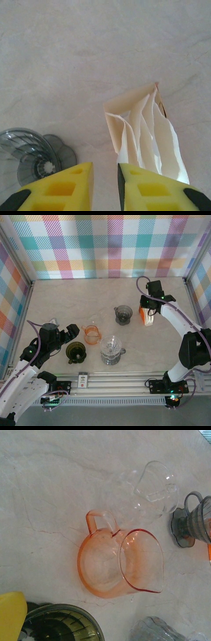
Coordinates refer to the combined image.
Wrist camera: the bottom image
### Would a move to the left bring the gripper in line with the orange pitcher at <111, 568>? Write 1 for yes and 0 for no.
1

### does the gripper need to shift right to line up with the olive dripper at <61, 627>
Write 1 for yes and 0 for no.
0

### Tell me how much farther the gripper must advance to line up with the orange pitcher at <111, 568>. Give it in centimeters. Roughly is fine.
around 17cm

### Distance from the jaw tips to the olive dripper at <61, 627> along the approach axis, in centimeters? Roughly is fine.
around 5cm

